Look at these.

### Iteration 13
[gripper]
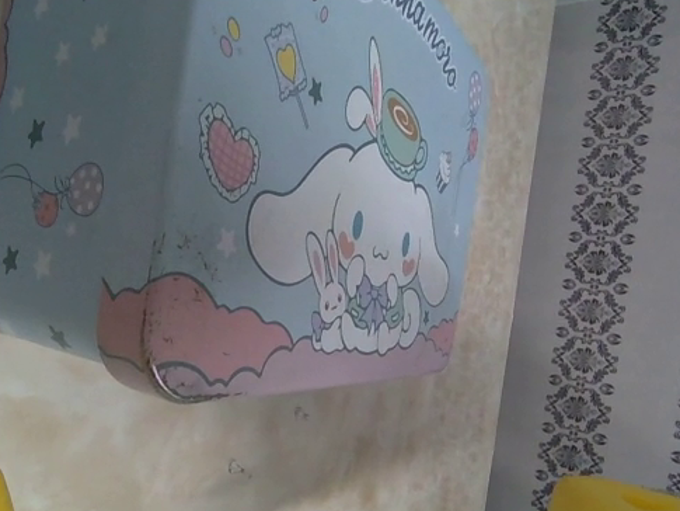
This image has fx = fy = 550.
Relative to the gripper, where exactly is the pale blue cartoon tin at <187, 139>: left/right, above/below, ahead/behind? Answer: 1.7 centimeters to the left, 5.4 centimeters up, 3.3 centimeters forward

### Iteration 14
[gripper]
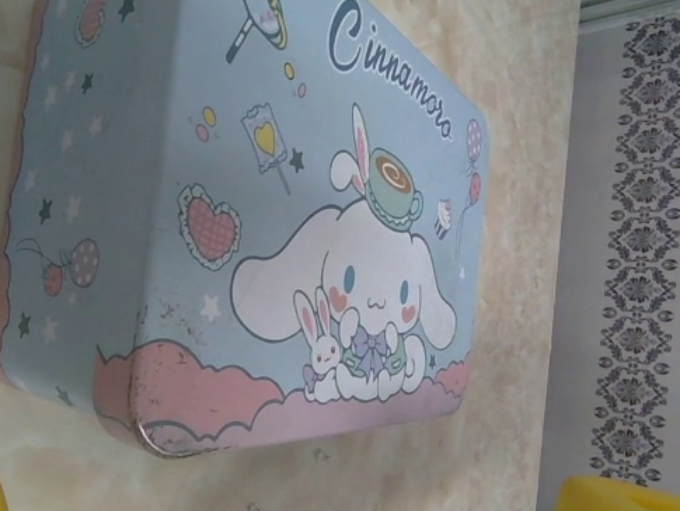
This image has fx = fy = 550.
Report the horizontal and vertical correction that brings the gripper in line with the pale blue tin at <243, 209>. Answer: 0.9 centimeters to the left, 3.4 centimeters up

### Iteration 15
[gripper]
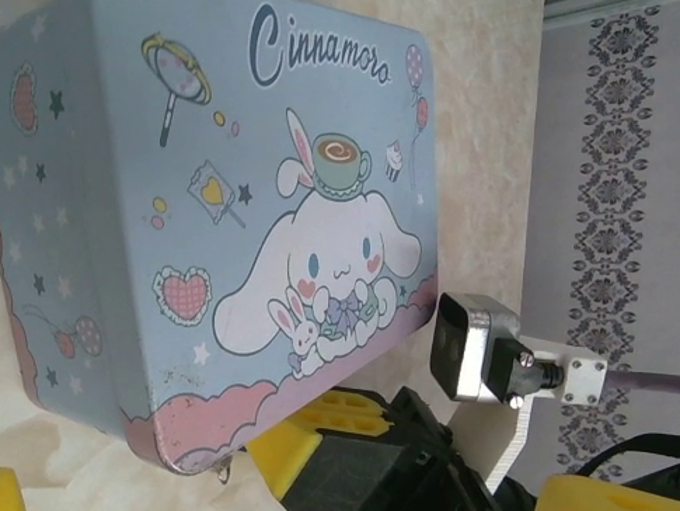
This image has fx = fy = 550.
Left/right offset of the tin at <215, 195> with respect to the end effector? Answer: 1.7 centimeters to the left
